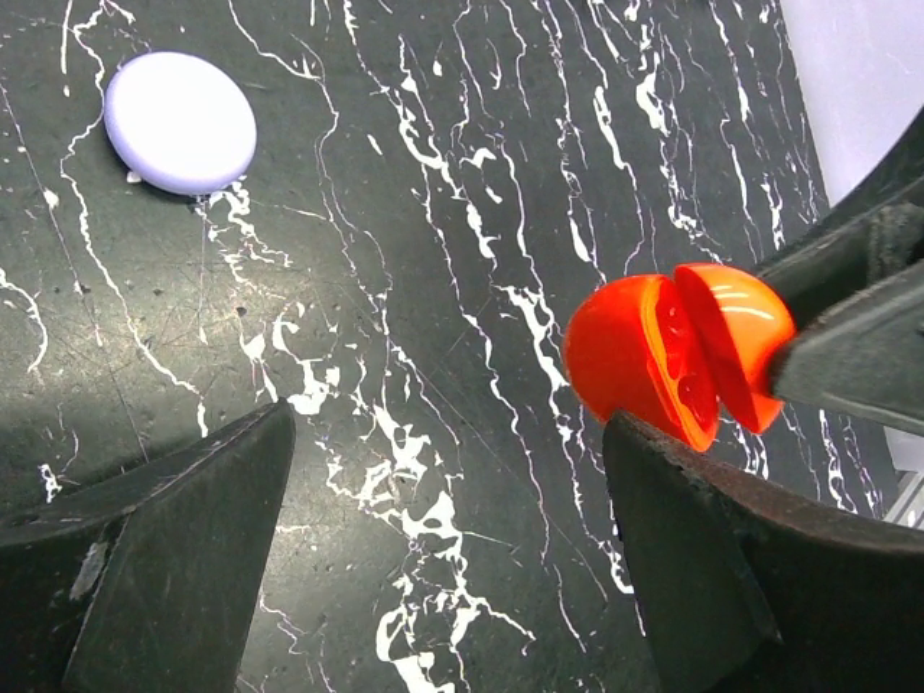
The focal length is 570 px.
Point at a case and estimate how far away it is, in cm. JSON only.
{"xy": [679, 354], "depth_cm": 13.5}
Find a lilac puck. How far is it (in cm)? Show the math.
Pixel: (179, 123)
Endpoints: (179, 52), (179, 194)
Size in pixels = 194 - 52 = 142 px
Actual size: about 4.9 cm
Depth = focal length * actual size / size in pixels = 570 * 4.9 / 142 = 19.7 cm
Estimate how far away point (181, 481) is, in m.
0.094
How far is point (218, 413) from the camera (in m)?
0.211
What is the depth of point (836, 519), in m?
0.080
